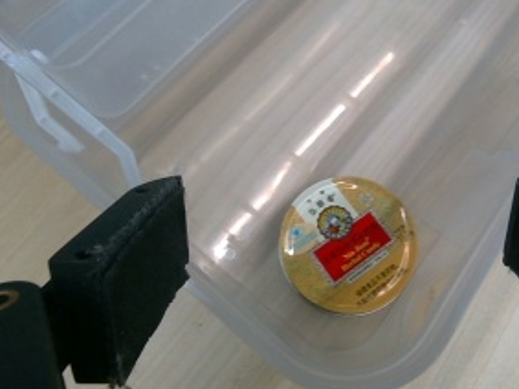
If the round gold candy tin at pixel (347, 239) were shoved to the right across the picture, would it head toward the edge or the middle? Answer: the edge
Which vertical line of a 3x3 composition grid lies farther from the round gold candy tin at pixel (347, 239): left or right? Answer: left
